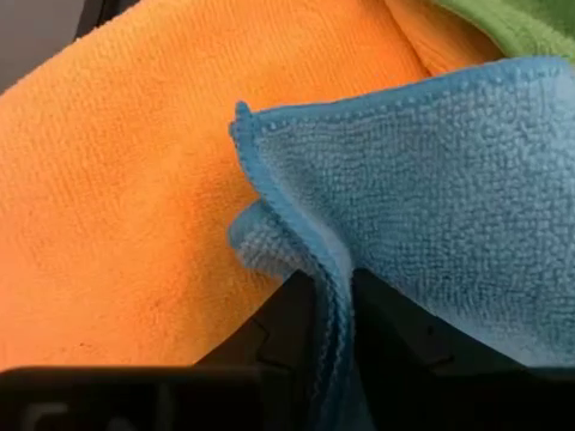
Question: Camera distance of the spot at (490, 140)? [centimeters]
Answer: 8.4 centimetres.

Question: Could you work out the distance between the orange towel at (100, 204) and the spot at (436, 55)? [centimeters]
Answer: 11.2 centimetres.

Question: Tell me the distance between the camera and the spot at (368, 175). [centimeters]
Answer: 9.5 centimetres.

